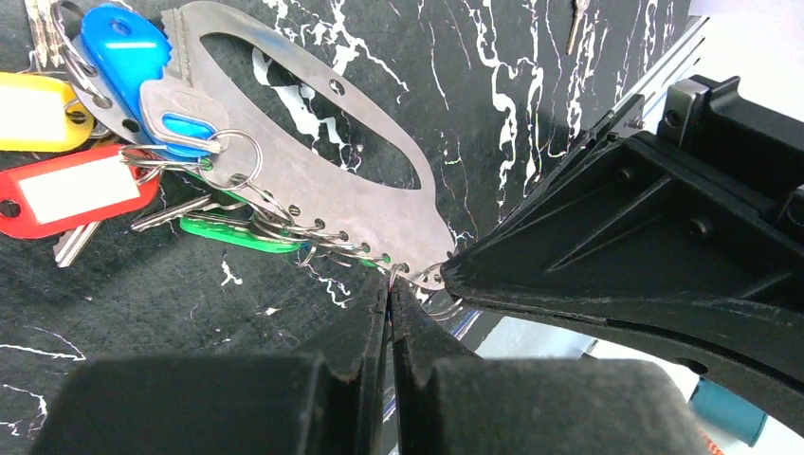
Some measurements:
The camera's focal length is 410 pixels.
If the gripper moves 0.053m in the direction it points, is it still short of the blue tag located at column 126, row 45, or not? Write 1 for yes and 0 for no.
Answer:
0
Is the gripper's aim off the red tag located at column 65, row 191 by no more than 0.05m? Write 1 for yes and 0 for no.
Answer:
0
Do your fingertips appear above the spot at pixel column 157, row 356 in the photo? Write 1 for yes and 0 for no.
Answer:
1.
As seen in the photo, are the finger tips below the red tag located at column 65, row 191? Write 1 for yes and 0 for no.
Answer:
1.
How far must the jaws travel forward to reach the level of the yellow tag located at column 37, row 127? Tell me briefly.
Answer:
0.018m along the approach axis.
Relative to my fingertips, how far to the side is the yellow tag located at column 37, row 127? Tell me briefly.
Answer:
Should be 0.103m left.
